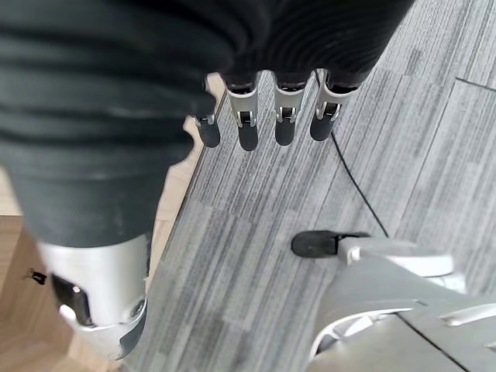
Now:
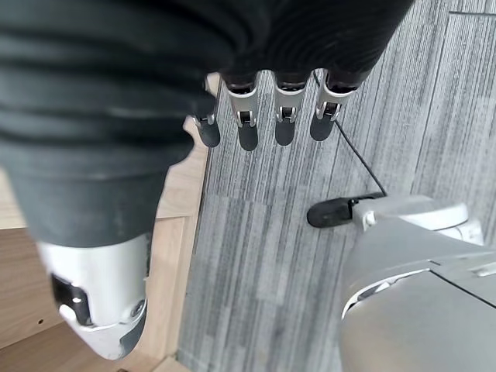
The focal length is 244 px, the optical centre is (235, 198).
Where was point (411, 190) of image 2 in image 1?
[395, 236]
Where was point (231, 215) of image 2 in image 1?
[212, 226]
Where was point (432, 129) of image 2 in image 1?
[423, 183]
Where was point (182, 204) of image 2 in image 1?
[164, 205]
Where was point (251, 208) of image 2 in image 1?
[235, 224]
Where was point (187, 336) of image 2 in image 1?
[136, 352]
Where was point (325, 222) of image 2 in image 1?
[308, 252]
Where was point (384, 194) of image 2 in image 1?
[370, 235]
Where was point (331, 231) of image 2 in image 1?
[312, 262]
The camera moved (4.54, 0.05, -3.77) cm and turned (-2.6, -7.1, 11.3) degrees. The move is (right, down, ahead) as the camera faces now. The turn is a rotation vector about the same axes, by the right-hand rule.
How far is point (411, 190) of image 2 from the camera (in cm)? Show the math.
In image 1: (395, 236)
Lens distortion: small
Corrected for the turn = (395, 236) rotated by (2.6, 7.1, -11.3) degrees = (445, 190)
Disparity in x = 445 - 411 = 34 px
Pixels from centre = 445 - 235 = 210 px
Depth = (focal length * move right - pixels from centre * move ahead) / disparity = (244 * 4.54 - 210 * (-3.77)) / 34 = (1107.76 - (-791.7)) / 34 = 1899.46 / 34 = 55.9 cm
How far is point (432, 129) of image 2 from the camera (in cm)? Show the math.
In image 1: (423, 183)
Lens distortion: small
Corrected for the turn = (423, 183) rotated by (2.6, 7.1, -11.3) degrees = (469, 125)
Disparity in x = 469 - 432 = 37 px
Pixels from centre = 469 - 235 = 234 px
Depth = (focal length * move right - pixels from centre * move ahead) / disparity = (244 * 4.54 - 234 * (-3.77)) / 37 = (1107.76 - (-882.18)) / 37 = 1989.94 / 37 = 53.8 cm
